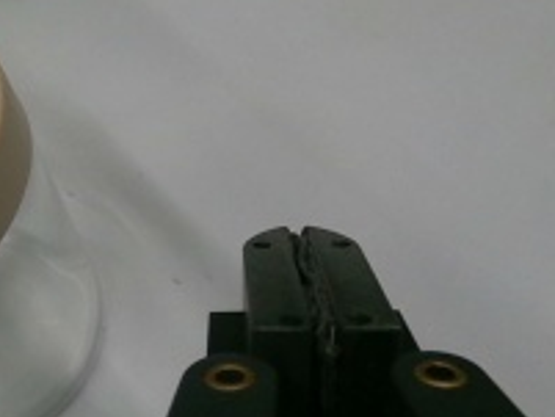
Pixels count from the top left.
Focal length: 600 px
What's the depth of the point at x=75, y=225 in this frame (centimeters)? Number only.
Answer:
20.1
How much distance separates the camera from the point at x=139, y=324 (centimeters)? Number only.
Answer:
18.2
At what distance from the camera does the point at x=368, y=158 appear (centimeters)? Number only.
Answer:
22.1
